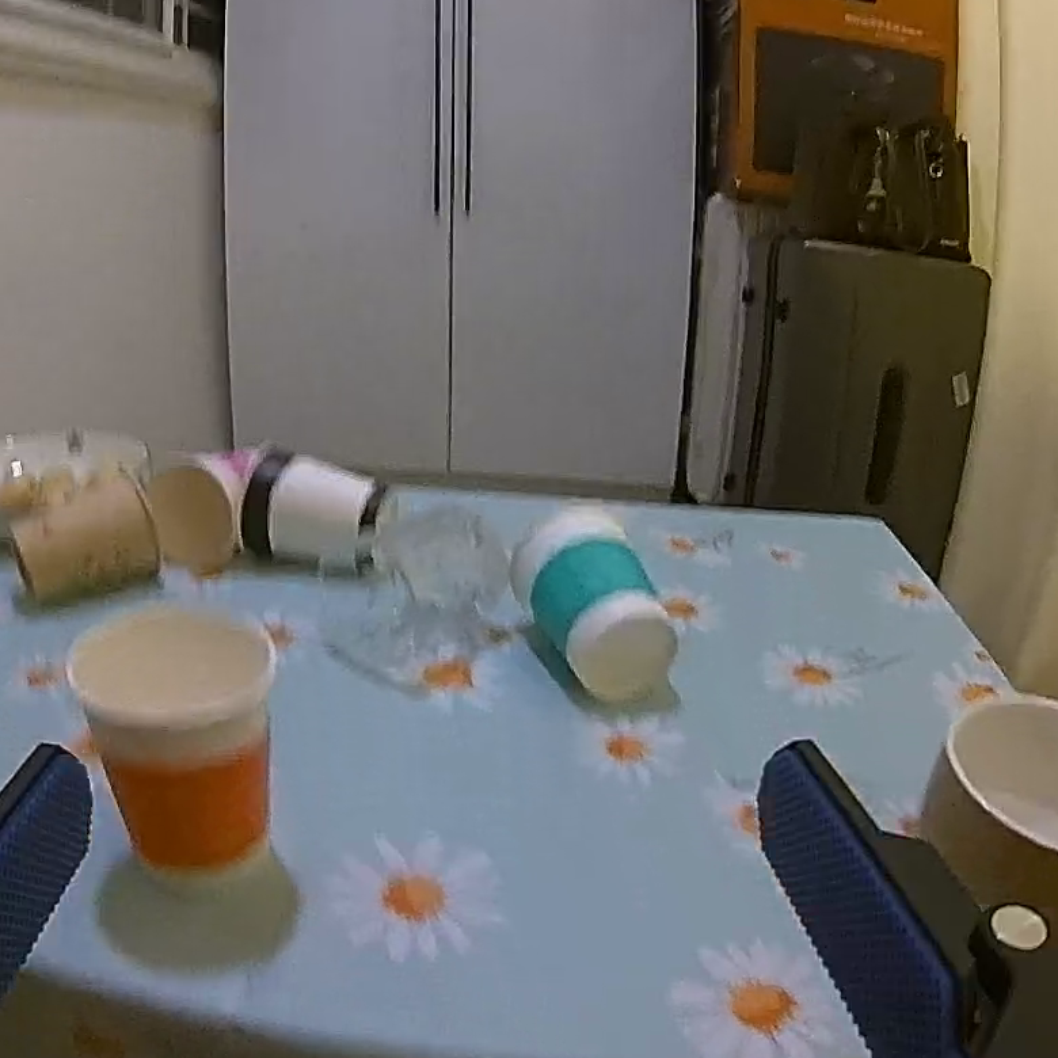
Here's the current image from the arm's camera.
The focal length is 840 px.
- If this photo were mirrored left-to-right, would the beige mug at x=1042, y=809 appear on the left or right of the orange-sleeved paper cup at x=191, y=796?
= left
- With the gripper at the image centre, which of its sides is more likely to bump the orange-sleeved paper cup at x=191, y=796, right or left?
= left
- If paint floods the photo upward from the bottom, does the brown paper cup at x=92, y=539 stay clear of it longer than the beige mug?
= yes
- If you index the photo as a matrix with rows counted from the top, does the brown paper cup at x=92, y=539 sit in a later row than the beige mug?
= no
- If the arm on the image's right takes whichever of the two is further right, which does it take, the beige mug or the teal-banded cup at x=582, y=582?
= the beige mug
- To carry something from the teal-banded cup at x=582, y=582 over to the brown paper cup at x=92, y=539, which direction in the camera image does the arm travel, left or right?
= left
